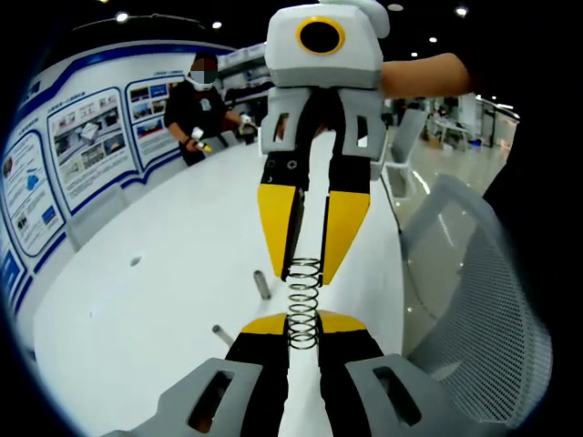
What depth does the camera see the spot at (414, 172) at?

~2244 mm

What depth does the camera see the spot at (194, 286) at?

~310 mm

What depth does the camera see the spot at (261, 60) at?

~1859 mm

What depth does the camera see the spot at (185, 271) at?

~343 mm

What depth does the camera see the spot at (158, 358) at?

~183 mm

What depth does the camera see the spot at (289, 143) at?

~106 mm

